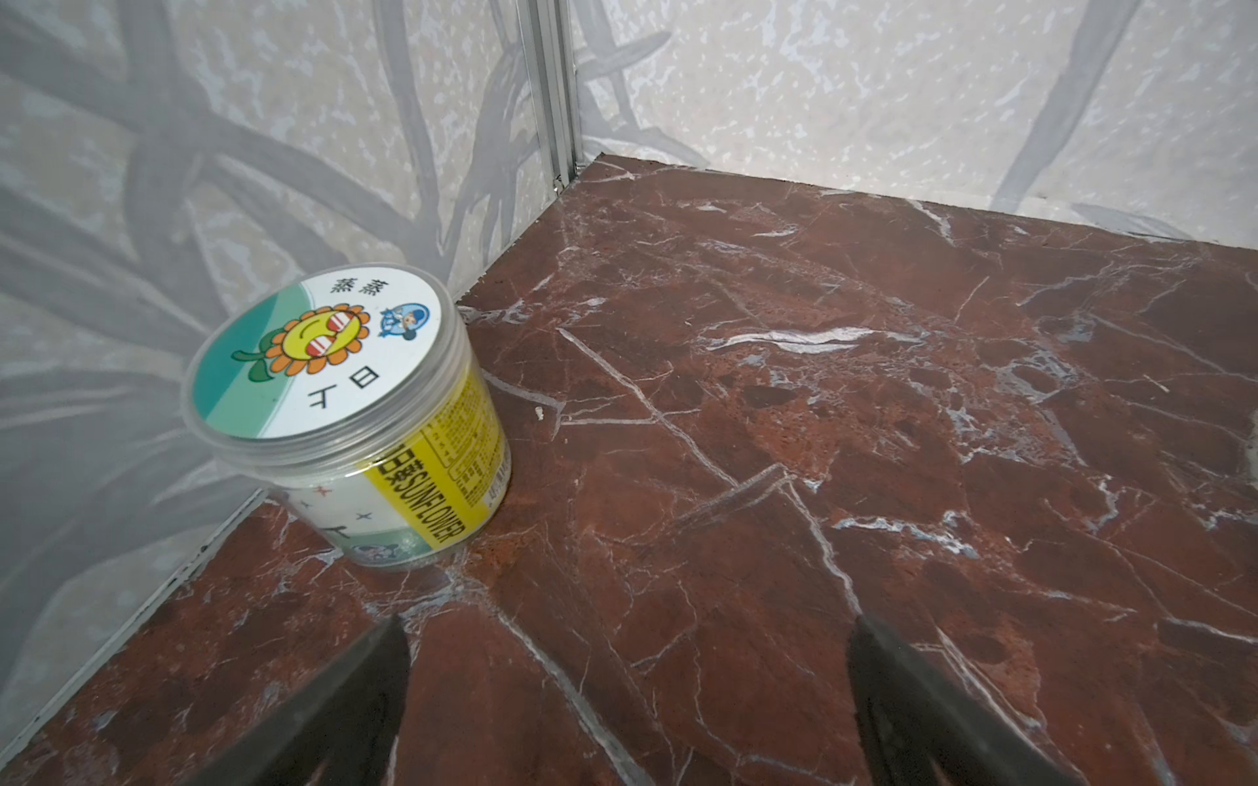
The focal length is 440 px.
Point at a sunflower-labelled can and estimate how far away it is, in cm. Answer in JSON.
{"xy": [342, 420], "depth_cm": 12.5}
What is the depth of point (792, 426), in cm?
22.2
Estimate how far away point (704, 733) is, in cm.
14.6
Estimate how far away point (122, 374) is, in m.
0.200
